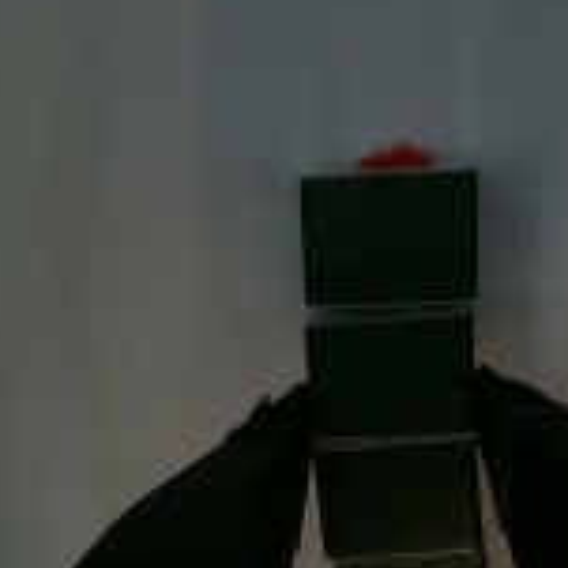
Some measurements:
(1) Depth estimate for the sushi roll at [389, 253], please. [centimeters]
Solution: 12.1
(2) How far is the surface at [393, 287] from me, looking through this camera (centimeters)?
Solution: 12.2
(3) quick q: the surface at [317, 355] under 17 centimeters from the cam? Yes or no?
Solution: Yes.
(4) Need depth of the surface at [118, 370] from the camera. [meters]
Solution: 0.166
